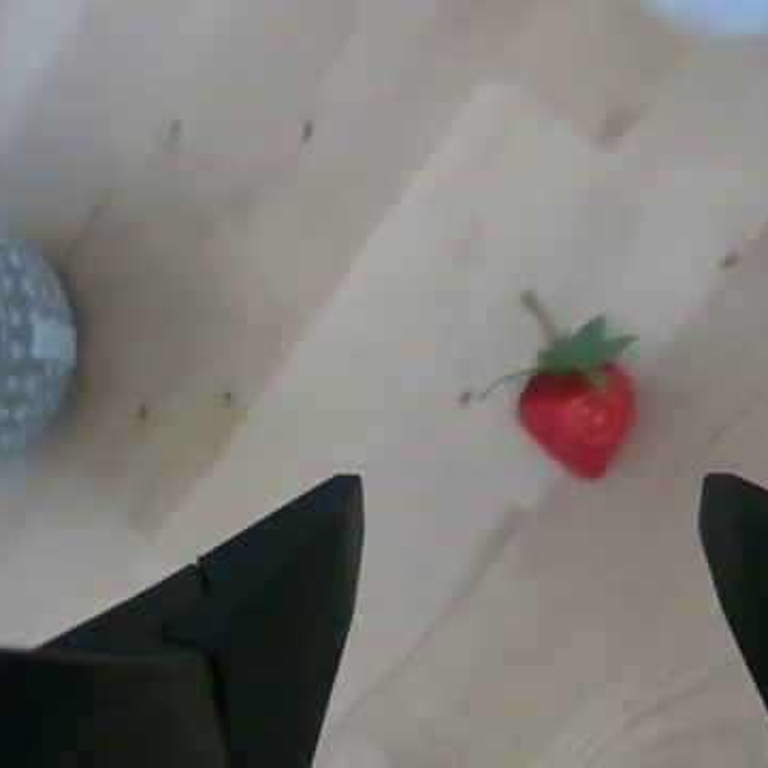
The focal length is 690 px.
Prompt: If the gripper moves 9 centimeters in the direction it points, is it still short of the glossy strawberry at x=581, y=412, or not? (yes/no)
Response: No.

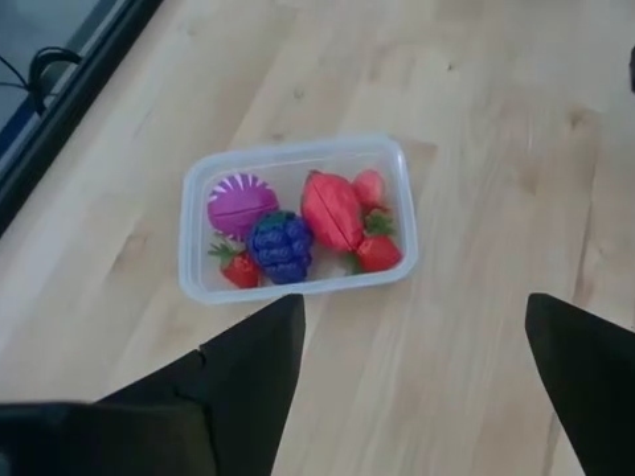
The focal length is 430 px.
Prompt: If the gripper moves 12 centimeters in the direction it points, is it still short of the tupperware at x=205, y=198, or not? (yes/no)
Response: Yes.

